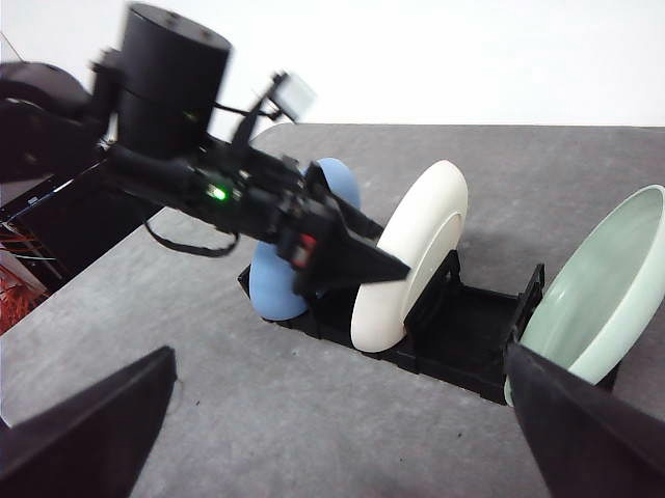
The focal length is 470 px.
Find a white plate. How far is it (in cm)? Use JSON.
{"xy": [423, 228], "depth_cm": 36.6}
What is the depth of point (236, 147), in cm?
33.2
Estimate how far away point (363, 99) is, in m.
0.940
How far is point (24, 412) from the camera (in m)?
0.628
